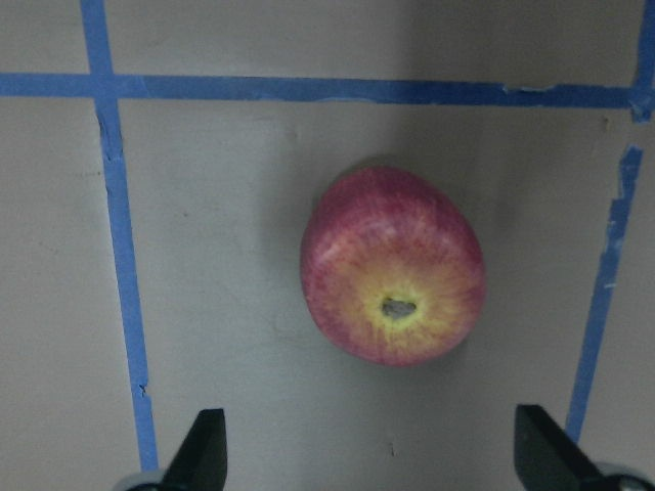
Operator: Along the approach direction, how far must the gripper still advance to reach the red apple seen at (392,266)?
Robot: Along the tool axis, the red apple seen at (392,266) sits beyond the tool tip by 14 mm.
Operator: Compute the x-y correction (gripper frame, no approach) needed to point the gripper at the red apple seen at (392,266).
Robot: The alignment correction needed for the red apple seen at (392,266) in the gripper's own frame is 10 mm to the right and 49 mm up.
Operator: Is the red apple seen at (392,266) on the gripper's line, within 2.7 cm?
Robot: no
